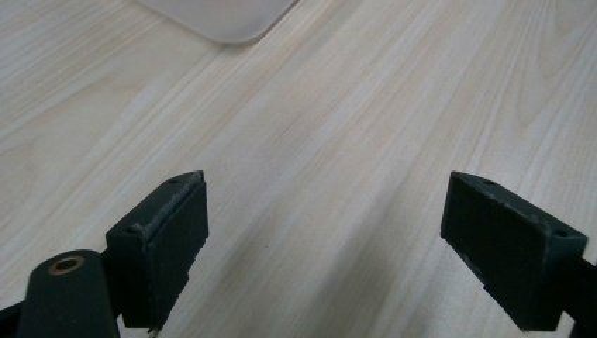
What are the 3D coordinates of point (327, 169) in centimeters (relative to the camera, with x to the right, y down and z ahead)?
(1.3, 0.0, 13.9)

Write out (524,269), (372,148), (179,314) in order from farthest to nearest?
(372,148) → (179,314) → (524,269)

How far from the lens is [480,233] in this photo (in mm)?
80

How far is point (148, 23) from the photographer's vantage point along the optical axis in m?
0.172

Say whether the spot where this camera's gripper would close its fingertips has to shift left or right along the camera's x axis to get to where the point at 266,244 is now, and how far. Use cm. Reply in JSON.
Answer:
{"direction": "left", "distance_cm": 2.3}

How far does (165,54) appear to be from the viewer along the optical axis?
0.163 metres

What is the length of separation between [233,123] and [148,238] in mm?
92

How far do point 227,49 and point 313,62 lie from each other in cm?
4.7

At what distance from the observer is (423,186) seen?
137 mm

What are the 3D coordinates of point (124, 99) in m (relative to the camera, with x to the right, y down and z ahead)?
(-0.086, -0.035, 0.150)

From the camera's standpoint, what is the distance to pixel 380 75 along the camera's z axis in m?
0.164

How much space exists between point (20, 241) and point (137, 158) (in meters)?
0.053

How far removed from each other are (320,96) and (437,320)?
0.111 m

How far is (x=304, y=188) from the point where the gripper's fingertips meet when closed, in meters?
0.023

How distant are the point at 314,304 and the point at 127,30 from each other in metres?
0.172

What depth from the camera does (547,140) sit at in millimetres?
150

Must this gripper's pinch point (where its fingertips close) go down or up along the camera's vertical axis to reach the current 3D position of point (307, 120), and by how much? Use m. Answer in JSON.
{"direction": "up", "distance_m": 0.031}

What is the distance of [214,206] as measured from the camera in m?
0.130

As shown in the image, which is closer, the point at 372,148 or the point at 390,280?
the point at 390,280

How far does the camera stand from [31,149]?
0.137 meters

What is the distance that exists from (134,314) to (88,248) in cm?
7.4

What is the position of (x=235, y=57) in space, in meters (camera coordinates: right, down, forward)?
(-0.034, -0.060, 0.164)

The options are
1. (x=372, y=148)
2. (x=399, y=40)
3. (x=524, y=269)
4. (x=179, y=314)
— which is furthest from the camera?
(x=399, y=40)

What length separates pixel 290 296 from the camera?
4.58 inches

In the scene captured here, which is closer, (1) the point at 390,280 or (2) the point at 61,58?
(1) the point at 390,280

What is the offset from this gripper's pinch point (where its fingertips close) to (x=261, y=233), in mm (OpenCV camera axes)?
(-25, 19, 13)

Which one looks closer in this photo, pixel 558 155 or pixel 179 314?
pixel 179 314
